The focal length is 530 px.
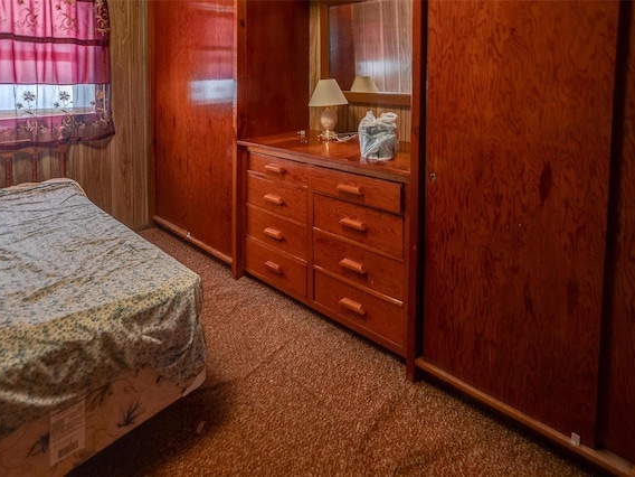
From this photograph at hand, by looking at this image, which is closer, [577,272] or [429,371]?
[577,272]

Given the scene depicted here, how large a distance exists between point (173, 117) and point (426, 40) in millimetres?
2193

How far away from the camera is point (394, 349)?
2.17 m

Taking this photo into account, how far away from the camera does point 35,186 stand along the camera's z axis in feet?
9.48

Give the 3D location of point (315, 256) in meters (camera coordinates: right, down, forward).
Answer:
(-0.01, 0.09, 2.50)

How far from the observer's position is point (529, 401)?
5.58ft

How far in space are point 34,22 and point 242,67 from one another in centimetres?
133

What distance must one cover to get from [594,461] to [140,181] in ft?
10.8

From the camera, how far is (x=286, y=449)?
1692 millimetres

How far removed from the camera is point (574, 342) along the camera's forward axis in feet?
5.07

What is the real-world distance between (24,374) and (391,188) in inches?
53.8

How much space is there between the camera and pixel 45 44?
3.13m

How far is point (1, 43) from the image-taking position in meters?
2.97

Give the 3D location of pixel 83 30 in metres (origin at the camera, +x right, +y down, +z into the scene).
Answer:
(-1.47, -1.30, 3.28)

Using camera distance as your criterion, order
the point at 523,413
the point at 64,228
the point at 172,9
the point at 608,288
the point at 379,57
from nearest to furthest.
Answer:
the point at 608,288, the point at 523,413, the point at 64,228, the point at 379,57, the point at 172,9

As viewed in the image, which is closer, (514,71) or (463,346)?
(514,71)

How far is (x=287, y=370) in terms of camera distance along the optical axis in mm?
2149

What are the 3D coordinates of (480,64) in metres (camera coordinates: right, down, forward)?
(0.50, -0.54, 1.63)

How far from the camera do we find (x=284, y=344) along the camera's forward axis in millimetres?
2348

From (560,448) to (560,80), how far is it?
111 centimetres

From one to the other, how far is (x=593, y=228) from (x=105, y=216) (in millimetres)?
1967

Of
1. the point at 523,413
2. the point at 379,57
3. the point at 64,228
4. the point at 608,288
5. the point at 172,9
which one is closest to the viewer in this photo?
the point at 608,288

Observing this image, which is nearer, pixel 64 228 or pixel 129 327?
pixel 129 327
